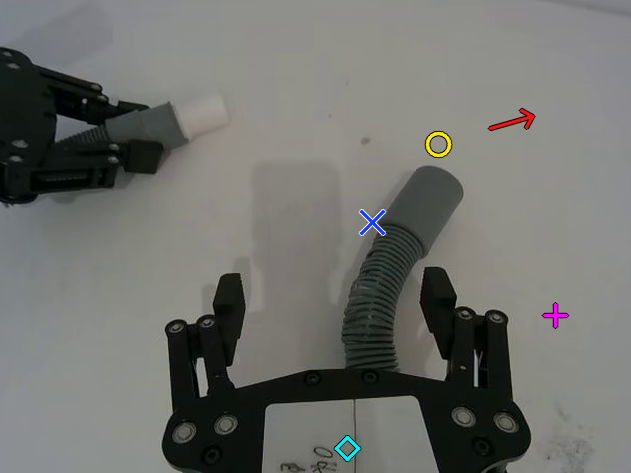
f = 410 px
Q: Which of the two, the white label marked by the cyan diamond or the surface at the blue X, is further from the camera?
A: the surface at the blue X
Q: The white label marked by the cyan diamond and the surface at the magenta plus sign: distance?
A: 14.0cm
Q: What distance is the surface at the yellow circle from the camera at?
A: 23.9cm
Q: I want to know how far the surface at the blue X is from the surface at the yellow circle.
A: 6.5cm
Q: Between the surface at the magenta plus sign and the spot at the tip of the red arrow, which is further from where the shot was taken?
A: the spot at the tip of the red arrow
